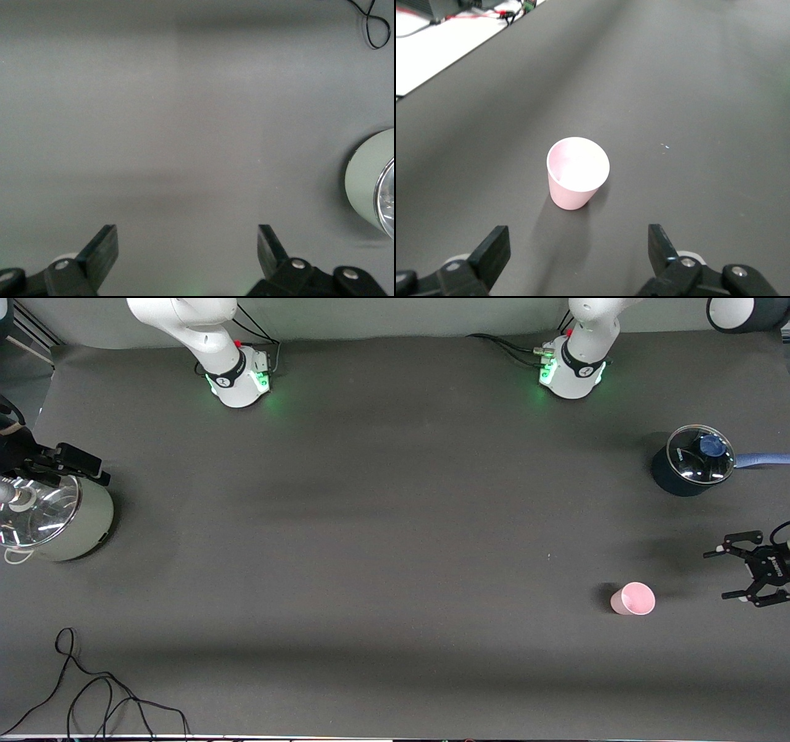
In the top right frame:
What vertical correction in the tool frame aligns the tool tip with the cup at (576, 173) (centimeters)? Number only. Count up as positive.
1.3
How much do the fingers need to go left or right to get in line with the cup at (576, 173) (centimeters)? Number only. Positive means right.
-1.6
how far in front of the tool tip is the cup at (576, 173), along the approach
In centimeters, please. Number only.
18.3
